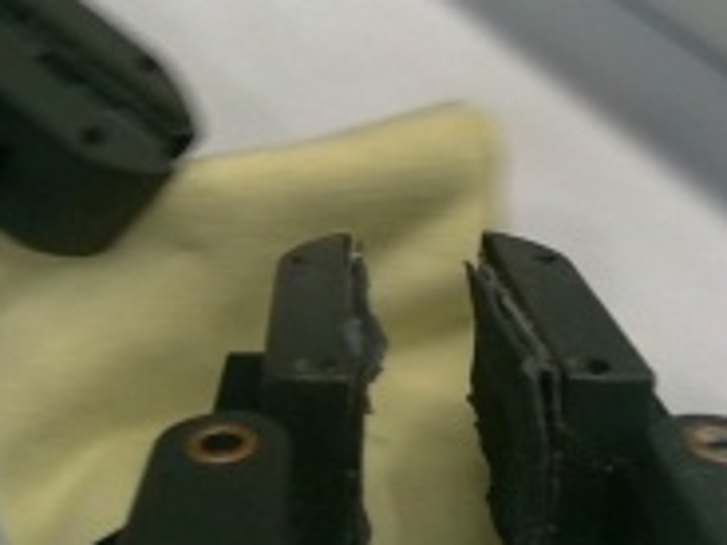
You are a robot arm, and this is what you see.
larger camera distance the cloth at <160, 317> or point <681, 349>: point <681, 349>
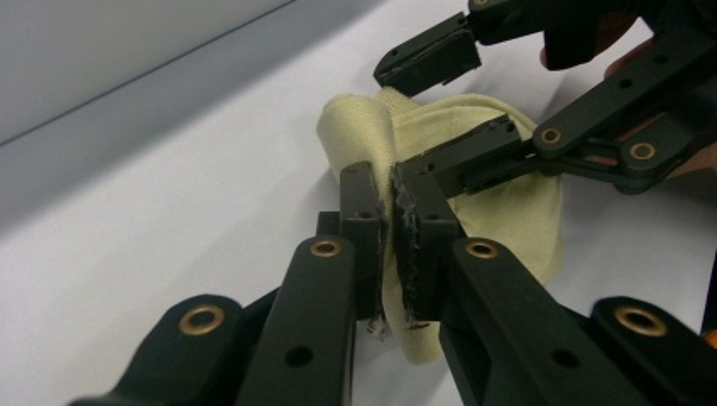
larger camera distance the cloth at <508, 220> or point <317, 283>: cloth at <508, 220>
